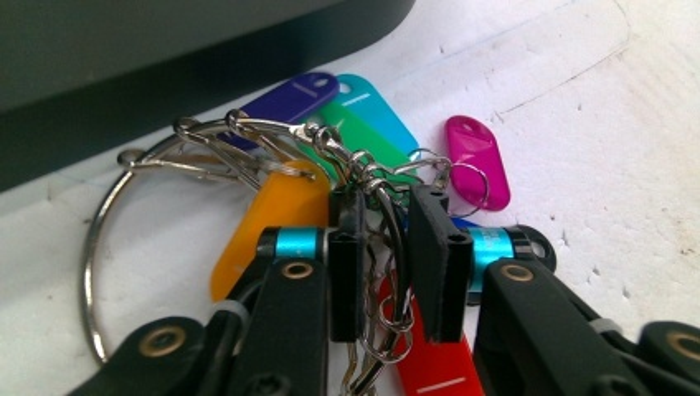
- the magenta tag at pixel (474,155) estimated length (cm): 4
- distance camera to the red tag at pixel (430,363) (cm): 9
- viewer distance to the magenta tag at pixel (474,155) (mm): 137
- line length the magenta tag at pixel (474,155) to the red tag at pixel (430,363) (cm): 8
